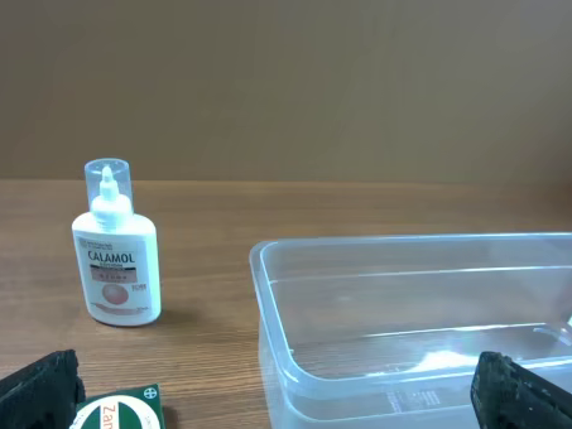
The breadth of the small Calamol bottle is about 6.0 centimetres.
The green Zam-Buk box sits 23.7 centimetres from the camera.
